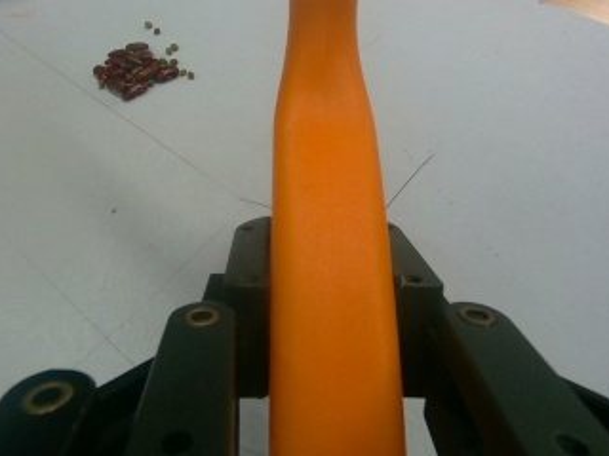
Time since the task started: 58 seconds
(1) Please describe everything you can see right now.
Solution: A long orange handle is held between the dark jaws of my gripper and runs up the middle of the view. Behind it is a pale surface with thin lines and scuffs on it. A small heap of dark red beans and little greenish round ones lies toward the upper left.
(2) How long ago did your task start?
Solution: 58 seconds ago.
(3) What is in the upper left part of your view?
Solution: It is a small pile of dark red beans with some little greenish round ones around it.
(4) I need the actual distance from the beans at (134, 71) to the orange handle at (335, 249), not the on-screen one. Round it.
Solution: About 24 cm.
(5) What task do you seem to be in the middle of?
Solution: I seem to be using a tool held in my gripper to deal with small items on a table, perhaps sweeping them up.
